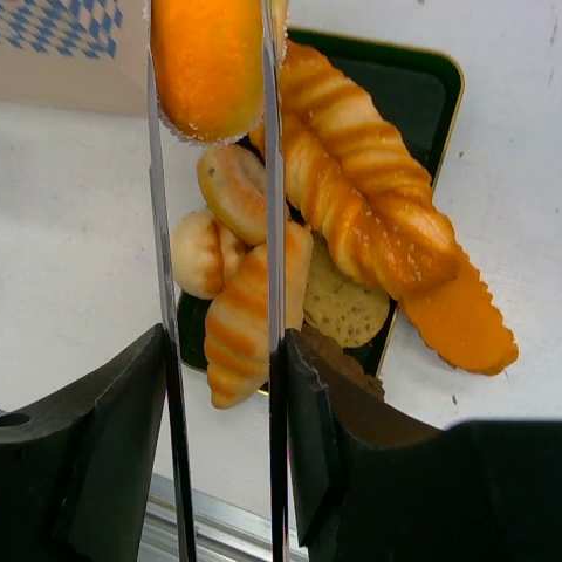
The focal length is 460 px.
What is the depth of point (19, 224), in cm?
47.6
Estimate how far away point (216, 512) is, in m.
0.422
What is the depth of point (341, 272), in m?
0.376
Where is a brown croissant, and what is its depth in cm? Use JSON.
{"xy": [235, 344], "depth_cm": 32.2}
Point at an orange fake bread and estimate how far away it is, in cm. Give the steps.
Position in the image: (206, 41)
Opposite edges: (156, 72), (261, 72)
Span in the image = 261 − 156 = 105 px
Real span ≈ 3.6 cm
Distance = focal length × real span / span in the image = 460 × 3.6 / 105 = 15.8 cm
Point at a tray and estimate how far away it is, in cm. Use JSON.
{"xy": [415, 84], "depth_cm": 39.5}
